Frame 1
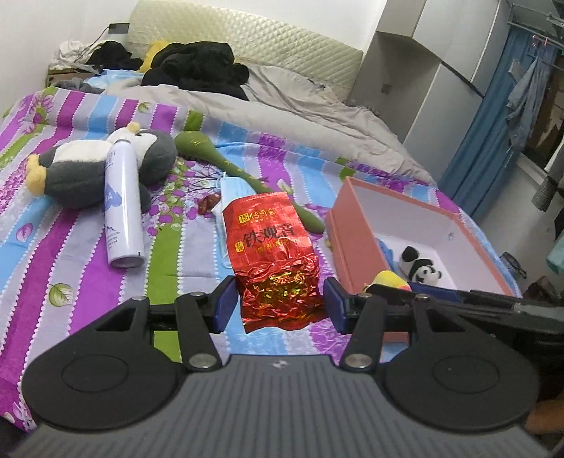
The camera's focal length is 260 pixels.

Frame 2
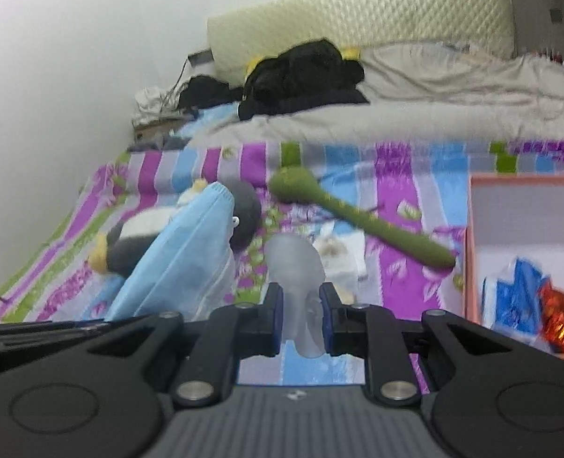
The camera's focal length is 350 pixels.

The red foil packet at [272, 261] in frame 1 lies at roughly 153 millimeters from the camera.
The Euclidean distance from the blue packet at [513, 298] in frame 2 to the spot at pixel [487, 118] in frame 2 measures 527 millimeters.
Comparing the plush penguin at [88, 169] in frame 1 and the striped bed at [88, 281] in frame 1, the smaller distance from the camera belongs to the striped bed.
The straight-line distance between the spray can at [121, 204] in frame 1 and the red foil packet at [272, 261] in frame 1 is 295 millimeters.
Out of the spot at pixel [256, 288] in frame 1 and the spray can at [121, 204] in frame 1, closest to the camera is the spot at pixel [256, 288] in frame 1.
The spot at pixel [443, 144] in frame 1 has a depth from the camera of 2016 millimeters.
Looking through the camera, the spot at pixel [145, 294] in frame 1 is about 310 millimeters away.
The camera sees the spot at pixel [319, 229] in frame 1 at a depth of 539 millimeters.
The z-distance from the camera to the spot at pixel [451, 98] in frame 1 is 1694 millimeters.
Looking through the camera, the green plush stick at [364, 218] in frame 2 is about 564 millimeters away.
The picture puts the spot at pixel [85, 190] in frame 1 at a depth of 339 millimeters.
